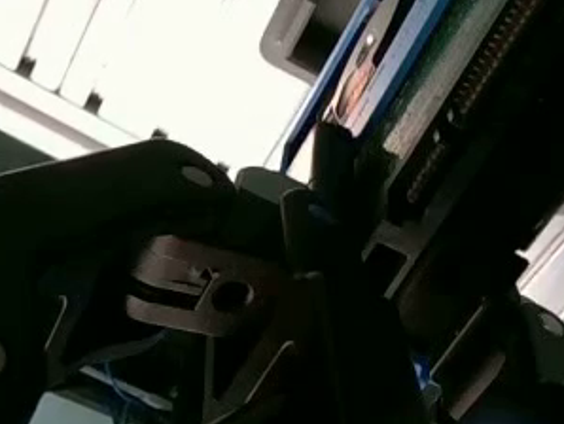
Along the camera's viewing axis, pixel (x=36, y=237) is 91 millimetres out.
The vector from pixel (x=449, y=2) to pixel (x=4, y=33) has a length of 323 millimetres.
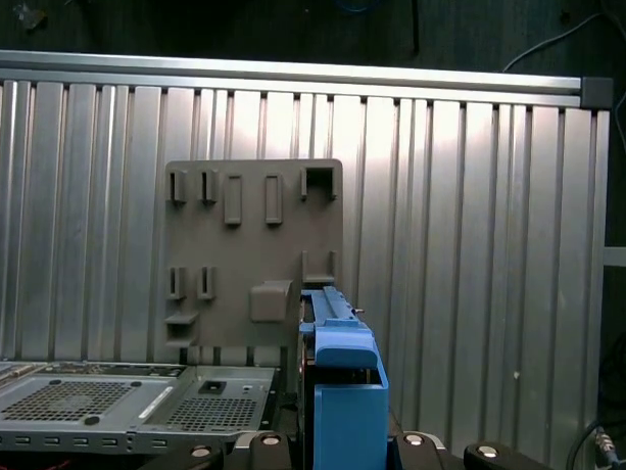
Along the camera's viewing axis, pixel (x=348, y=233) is 479 millimetres out.
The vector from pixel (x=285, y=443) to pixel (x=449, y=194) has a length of 426 millimetres.
